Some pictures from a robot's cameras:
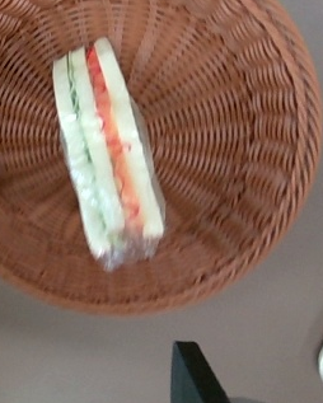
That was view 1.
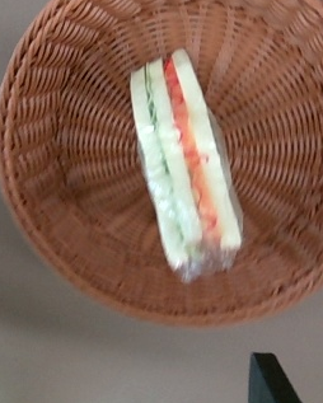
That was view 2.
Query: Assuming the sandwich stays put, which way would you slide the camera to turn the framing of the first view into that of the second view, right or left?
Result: left
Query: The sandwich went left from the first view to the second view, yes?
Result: no
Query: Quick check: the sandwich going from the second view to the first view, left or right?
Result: left
